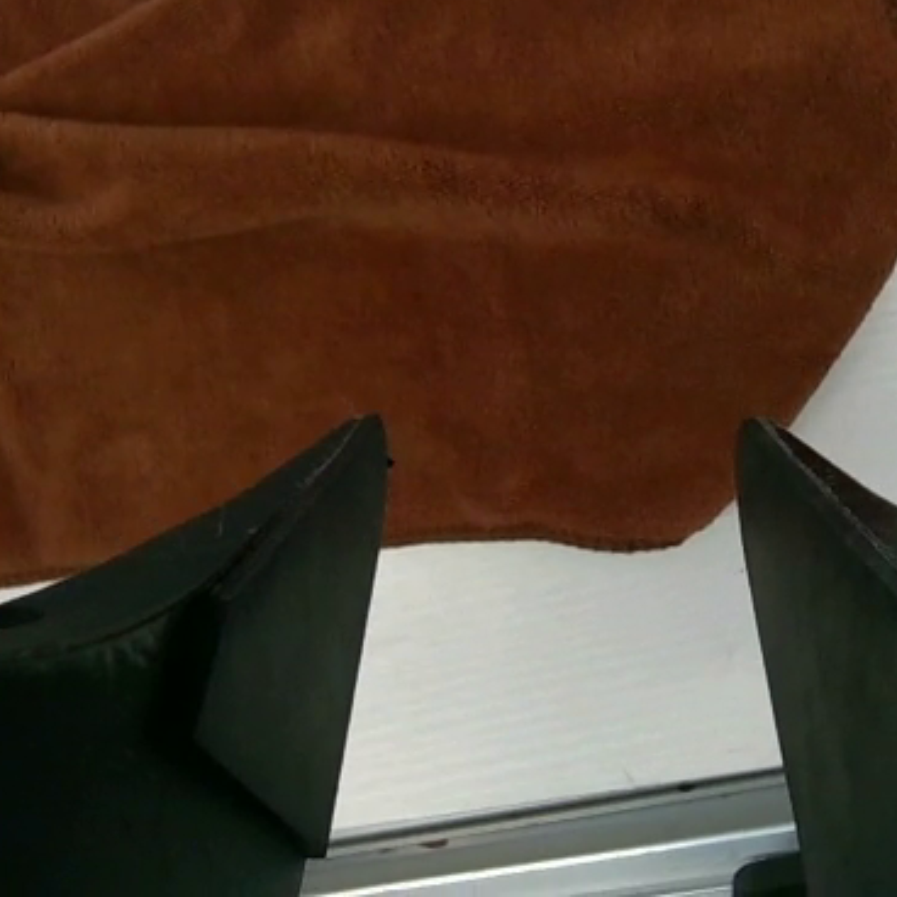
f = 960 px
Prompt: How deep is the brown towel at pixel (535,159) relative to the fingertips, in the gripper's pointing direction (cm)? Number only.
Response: 9.8

